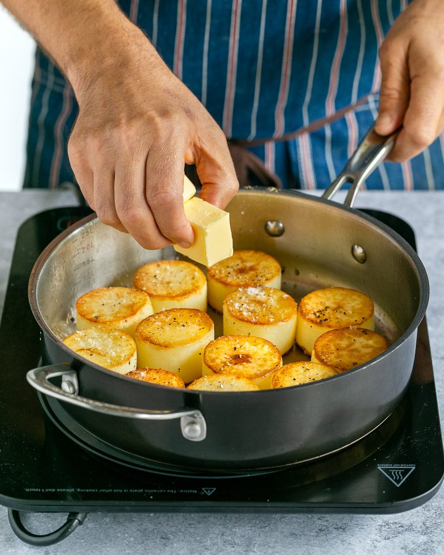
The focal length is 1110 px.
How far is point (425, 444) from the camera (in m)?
0.71
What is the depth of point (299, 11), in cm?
98.1
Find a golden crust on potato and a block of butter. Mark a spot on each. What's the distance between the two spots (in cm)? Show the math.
Golden crust on potato: pixel (174, 327), depth ≈ 79.9 cm
Block of butter: pixel (207, 232), depth ≈ 74.6 cm
Gap across the image ≈ 7.1 cm
Depth gap = 79.9 - 74.6 = 5.3 cm
Distance = √(gap across the image² + depth gap²) = √(7.1² + 5.3²) = 8.9 cm
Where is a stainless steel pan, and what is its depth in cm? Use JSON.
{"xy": [249, 414], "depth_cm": 65.7}
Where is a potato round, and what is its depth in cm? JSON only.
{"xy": [175, 341], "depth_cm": 78.3}
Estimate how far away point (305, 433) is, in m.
0.68
